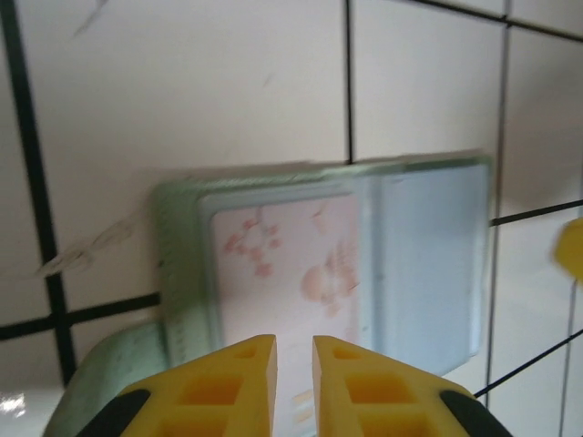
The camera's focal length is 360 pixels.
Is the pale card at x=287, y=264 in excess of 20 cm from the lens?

No.

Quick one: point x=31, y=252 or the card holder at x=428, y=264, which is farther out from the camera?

The card holder at x=428, y=264.

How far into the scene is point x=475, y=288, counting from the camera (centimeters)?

18.0 cm.

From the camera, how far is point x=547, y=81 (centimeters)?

19.9 cm.

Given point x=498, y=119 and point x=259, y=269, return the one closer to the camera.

Point x=259, y=269.

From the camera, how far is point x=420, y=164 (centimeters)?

15.4 cm.

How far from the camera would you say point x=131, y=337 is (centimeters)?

10.3 cm.

